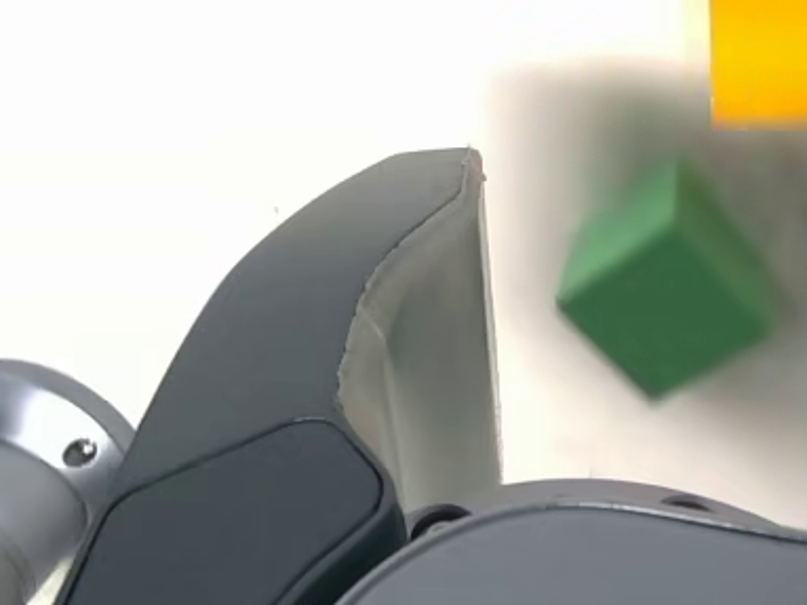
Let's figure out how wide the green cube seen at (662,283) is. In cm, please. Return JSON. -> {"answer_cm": 5.0}
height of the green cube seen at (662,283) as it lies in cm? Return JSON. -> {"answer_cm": 4.0}
